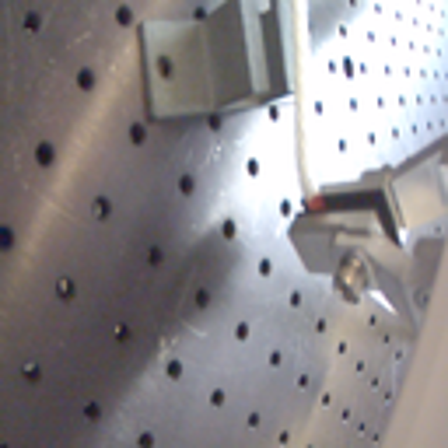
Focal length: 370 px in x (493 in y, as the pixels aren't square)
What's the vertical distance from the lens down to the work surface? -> 12.2 centimetres
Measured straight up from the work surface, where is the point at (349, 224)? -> 5.5 centimetres
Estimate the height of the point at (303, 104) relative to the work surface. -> 3.5 centimetres
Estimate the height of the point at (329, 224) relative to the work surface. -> 4.8 centimetres
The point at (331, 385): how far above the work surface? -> 0.0 centimetres
